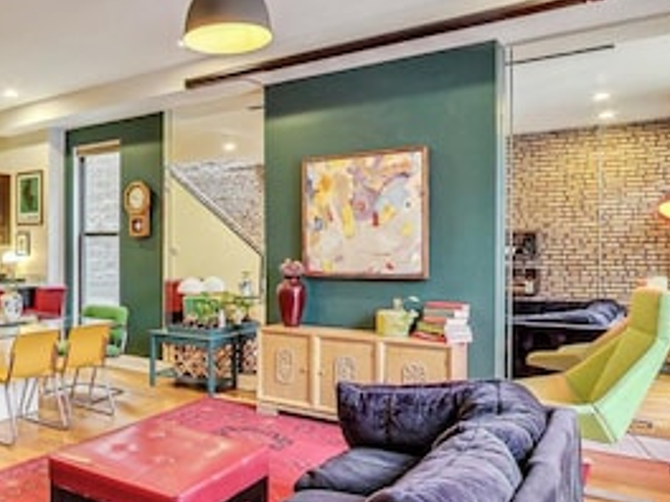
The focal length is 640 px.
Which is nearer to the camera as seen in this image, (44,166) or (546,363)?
(546,363)

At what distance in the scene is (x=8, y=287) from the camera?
621 cm

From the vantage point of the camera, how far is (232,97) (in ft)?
19.6

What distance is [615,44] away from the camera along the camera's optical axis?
191 inches

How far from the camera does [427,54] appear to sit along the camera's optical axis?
16.5ft

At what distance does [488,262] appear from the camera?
4.86 meters

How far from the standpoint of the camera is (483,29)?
452cm

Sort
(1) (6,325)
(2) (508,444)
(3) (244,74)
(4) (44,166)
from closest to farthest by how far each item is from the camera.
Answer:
(2) (508,444) → (1) (6,325) → (3) (244,74) → (4) (44,166)

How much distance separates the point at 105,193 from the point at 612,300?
16.3ft

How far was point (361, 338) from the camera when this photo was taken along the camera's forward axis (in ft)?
15.8

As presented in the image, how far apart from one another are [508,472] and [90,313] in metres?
4.93

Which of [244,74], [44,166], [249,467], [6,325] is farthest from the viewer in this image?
[44,166]

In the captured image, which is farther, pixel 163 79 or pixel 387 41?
pixel 163 79

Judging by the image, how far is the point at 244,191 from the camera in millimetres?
7966

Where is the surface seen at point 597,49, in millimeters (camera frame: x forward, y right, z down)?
(4941, 1636, -1352)

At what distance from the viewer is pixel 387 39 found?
470 cm

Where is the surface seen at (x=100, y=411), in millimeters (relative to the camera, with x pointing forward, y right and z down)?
(4735, -1839, 1265)

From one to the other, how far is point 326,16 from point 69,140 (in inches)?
152

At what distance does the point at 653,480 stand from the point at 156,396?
3473mm

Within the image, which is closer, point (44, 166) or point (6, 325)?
point (6, 325)

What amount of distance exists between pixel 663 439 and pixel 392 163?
244cm

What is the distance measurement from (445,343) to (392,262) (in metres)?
0.75

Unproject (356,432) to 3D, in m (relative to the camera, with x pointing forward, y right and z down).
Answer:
(2.92, 0.05, 0.79)
